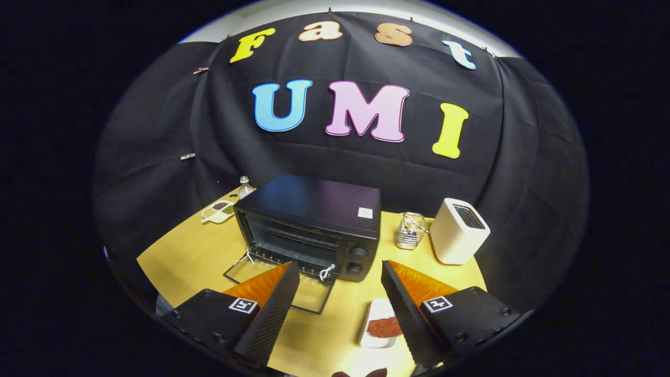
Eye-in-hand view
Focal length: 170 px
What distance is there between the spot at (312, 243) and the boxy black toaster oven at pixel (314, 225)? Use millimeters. 180 millimeters
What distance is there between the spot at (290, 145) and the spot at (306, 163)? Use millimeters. 134 millimeters
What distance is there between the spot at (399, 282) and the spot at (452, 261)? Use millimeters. 456 millimeters
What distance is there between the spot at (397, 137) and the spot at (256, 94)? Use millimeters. 754 millimeters
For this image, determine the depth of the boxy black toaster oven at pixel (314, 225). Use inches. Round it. 12 inches
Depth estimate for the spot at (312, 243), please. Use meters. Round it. 0.46 meters
